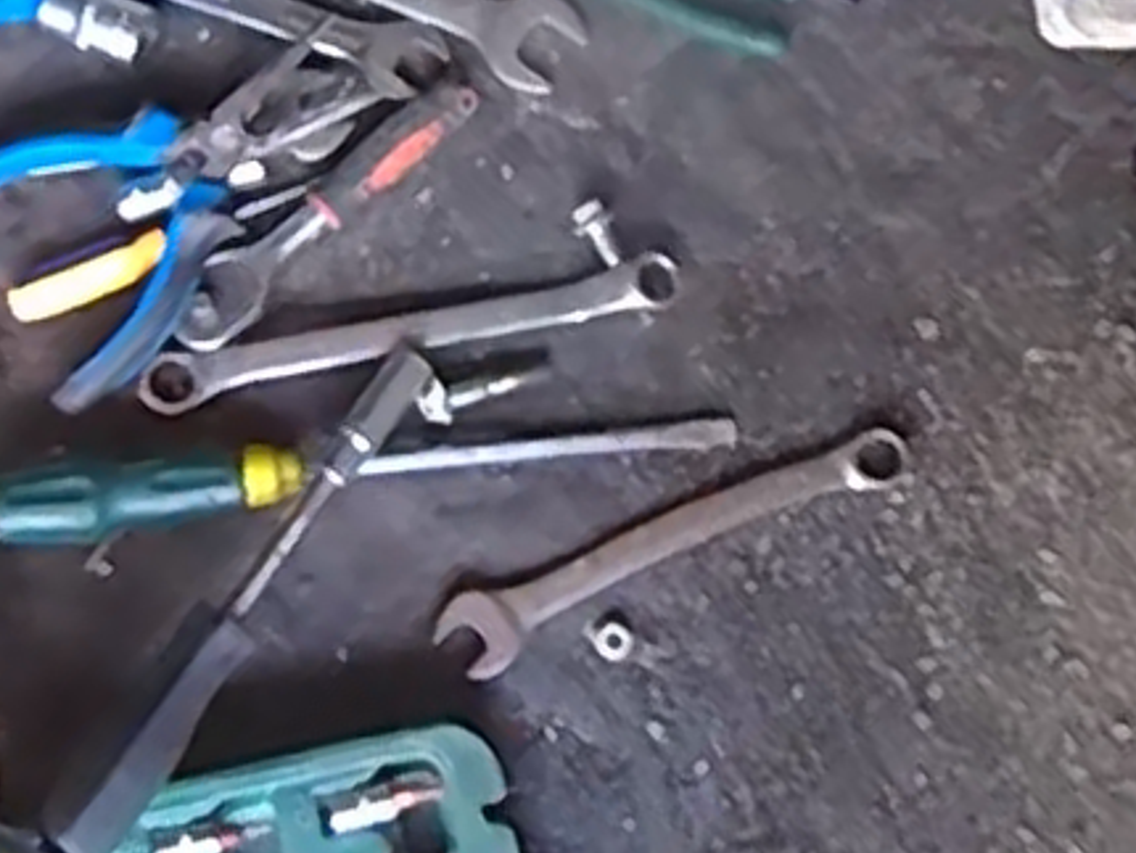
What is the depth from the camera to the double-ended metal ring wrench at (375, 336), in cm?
56.4
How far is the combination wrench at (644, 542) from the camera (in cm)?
54.1
